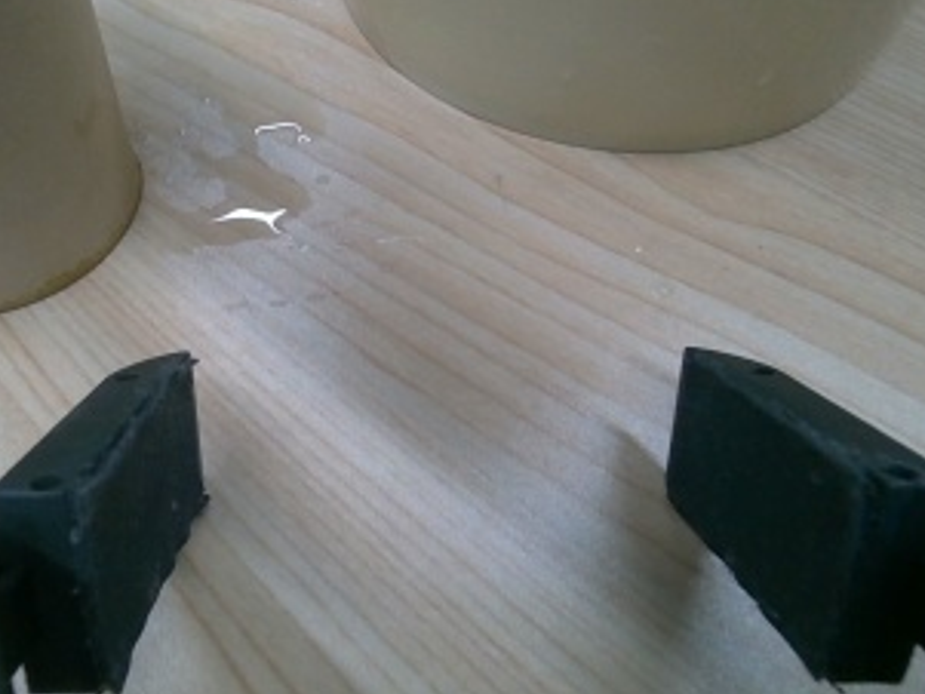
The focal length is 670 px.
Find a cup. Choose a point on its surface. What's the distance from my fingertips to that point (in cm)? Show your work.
Where the fingertips would meet: pixel (432, 382), depth ≈ 11.2 cm
Cup: pixel (640, 62), depth ≈ 12.1 cm
Ahead = object depth − fingertip depth = 12.1 − 11.2 = 0.9 cm
Right of the fingertips ≈ 3.9 cm
Down from the fingertips ≈ -5.8 cm
Total distance = √(ahead² + right² + down²) = √(0.9² + 3.9² + (-5.8)²) = 7.0 cm
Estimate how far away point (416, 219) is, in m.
0.130
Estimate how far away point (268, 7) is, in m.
0.163
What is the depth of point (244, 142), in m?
0.140
